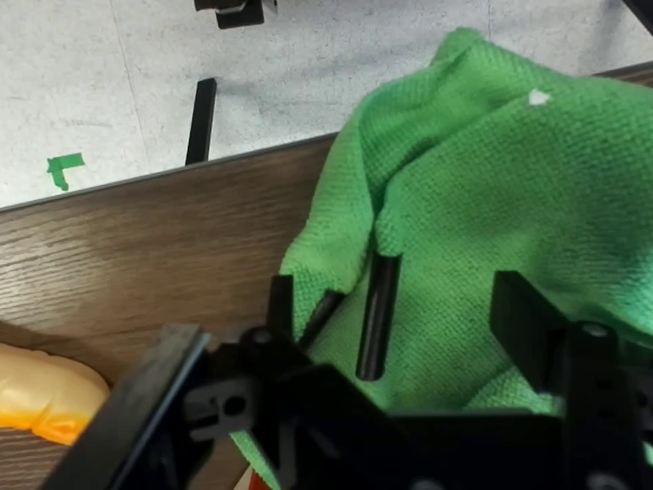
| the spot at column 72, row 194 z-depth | 8.0 inches |
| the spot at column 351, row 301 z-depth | 7.2 inches |
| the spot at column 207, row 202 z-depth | 7.7 inches |
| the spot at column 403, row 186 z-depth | 6.7 inches |
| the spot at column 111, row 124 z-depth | 35.8 inches |
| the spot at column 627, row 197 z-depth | 5.9 inches |
